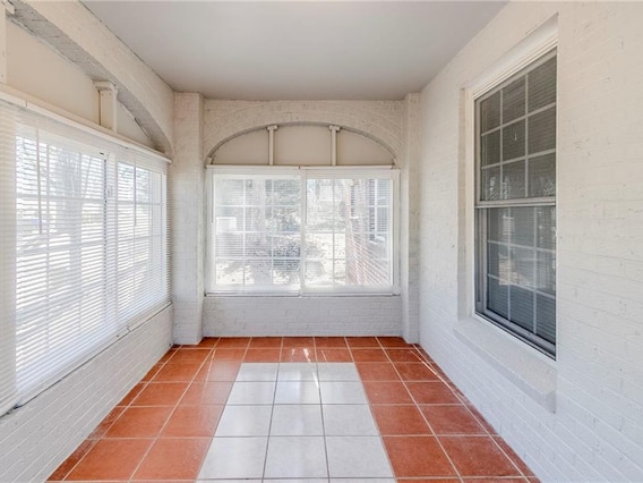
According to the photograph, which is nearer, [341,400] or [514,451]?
[514,451]

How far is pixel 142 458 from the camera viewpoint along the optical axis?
7.31ft

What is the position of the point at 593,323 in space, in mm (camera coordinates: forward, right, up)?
(1720, 1264, -381)

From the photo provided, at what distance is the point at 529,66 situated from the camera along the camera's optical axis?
2.39 metres

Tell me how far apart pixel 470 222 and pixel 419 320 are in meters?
1.56

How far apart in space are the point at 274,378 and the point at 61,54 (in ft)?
9.71

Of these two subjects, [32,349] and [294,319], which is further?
[294,319]

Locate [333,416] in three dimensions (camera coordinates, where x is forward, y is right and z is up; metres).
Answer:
(2.69, 0.09, -1.28)

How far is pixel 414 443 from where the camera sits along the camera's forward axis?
2.38 metres

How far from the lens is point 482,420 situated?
2.66m

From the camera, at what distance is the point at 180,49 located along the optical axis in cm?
301

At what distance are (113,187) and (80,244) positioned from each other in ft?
1.97

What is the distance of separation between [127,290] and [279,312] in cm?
180

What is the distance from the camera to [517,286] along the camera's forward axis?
2544 mm

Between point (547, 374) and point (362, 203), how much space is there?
276 cm

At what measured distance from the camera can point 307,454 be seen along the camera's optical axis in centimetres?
227

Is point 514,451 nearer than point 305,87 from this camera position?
Yes

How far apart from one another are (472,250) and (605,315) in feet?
4.76

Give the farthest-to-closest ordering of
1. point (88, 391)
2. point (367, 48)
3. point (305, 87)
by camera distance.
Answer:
1. point (305, 87)
2. point (367, 48)
3. point (88, 391)

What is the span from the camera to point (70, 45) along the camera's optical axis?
94.5 inches

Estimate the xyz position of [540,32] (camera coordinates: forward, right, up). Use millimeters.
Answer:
(2151, 1273, 1214)

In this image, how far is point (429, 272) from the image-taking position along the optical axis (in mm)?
3862

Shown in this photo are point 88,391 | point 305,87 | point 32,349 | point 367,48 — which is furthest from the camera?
point 305,87
